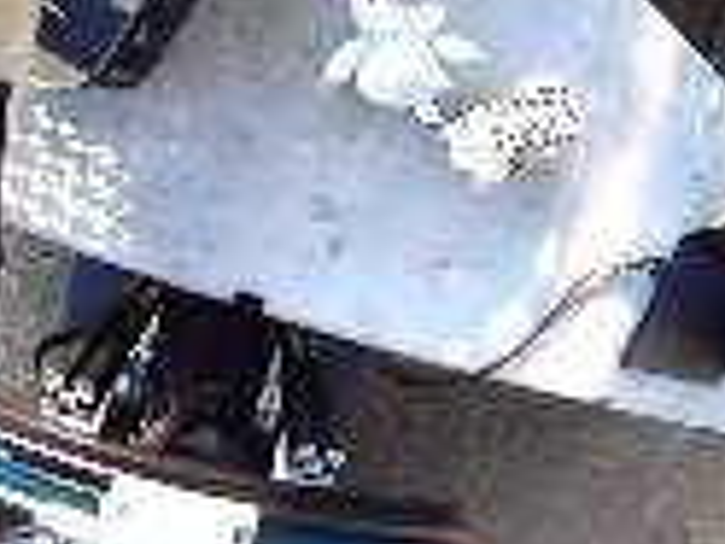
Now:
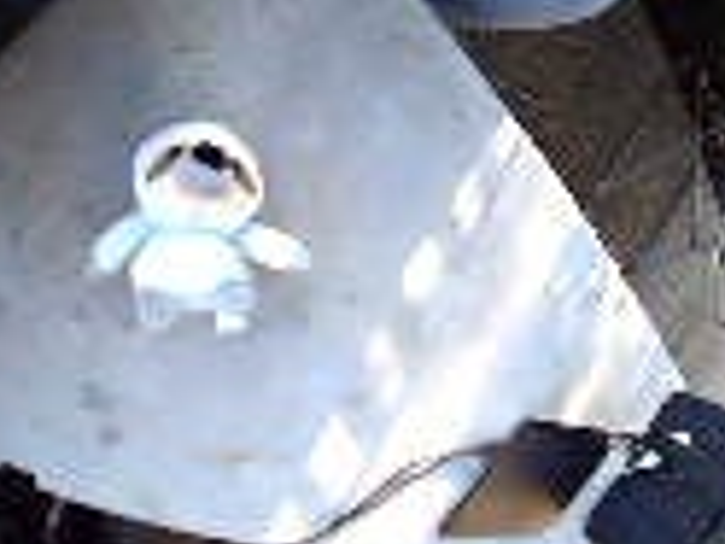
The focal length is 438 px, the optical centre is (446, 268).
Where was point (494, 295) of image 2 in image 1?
[627, 107]
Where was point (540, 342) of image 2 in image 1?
[680, 158]
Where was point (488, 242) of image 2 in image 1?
[614, 57]
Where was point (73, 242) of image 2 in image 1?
[306, 73]
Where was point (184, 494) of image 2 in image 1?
[396, 307]
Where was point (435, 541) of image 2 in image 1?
[618, 376]
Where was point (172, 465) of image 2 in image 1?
[389, 271]
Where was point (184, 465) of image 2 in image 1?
[399, 271]
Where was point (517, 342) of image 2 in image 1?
[659, 156]
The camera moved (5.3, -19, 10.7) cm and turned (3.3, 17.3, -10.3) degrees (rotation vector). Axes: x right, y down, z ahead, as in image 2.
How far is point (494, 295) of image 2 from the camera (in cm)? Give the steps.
In image 1: (627, 107)
Lens distortion: too large to triangulate
Depth by eye ≈ 53.7 cm
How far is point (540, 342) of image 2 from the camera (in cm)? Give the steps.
In image 1: (680, 158)
Lens distortion: too large to triangulate
Depth by eye ≈ 61.9 cm
